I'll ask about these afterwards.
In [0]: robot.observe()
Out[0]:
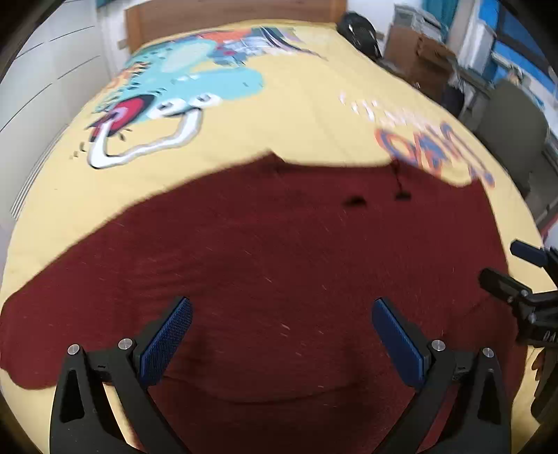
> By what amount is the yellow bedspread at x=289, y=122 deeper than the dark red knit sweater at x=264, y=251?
Around 15.0 cm.
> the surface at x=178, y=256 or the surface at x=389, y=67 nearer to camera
The surface at x=178, y=256.
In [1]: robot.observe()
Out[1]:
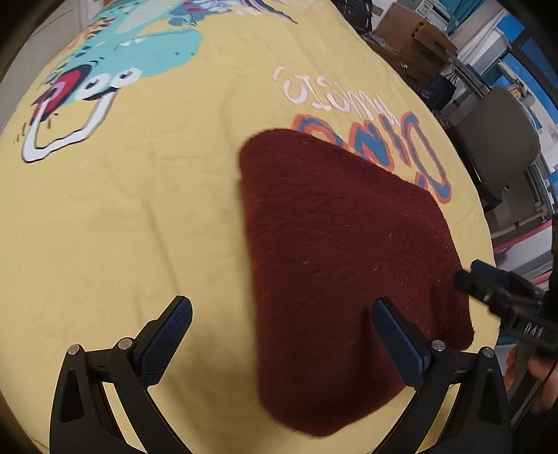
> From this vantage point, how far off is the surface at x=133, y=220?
Around 18.3 cm.
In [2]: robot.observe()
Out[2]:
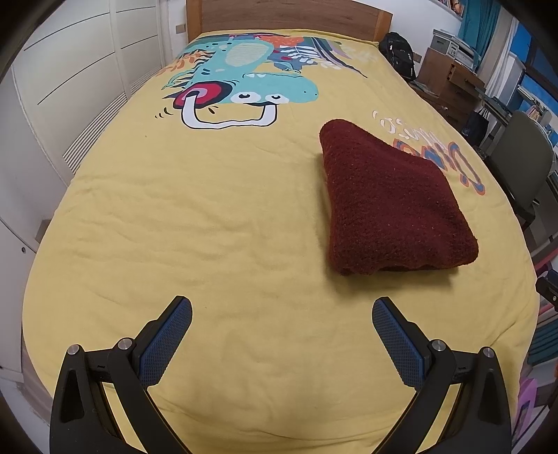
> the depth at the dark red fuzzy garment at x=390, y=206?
Around 24.4 cm.
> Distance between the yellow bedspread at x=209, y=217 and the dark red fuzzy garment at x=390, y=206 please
Around 24.8 cm.
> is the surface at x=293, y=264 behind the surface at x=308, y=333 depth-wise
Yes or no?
Yes.
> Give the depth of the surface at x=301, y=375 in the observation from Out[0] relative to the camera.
Around 13.3 cm.
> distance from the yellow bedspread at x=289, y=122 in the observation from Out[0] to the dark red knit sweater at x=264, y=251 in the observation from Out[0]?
Around 25.6 cm.
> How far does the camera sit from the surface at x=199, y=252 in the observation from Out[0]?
Around 17.3 cm.
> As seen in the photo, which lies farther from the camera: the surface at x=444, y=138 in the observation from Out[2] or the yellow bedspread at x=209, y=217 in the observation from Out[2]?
The surface at x=444, y=138 in the observation from Out[2].
